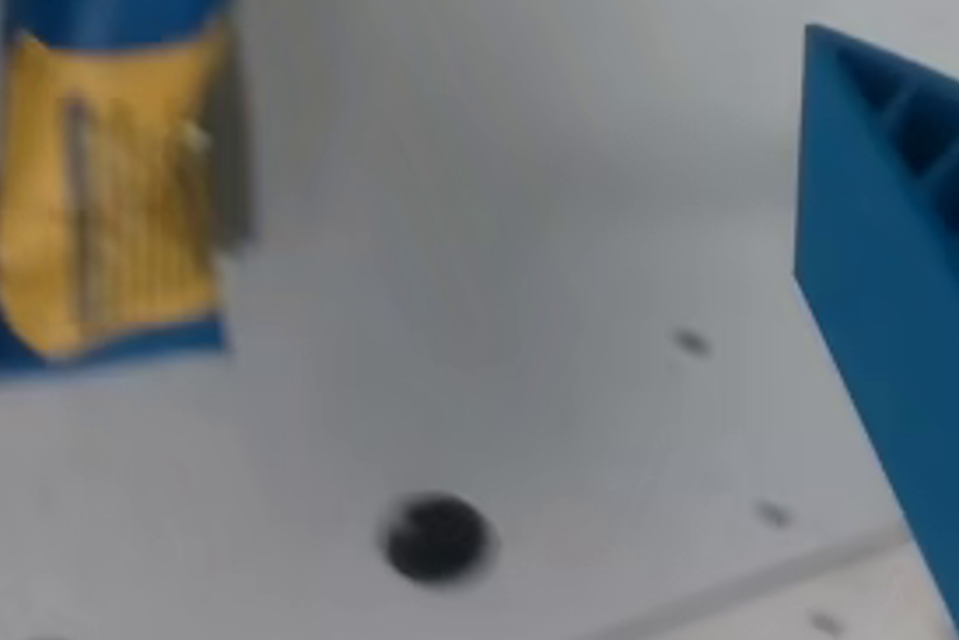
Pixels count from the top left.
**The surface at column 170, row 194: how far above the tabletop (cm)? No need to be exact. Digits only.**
3

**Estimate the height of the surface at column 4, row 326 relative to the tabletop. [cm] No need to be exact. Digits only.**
3

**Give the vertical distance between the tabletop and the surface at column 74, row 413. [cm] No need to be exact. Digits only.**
0

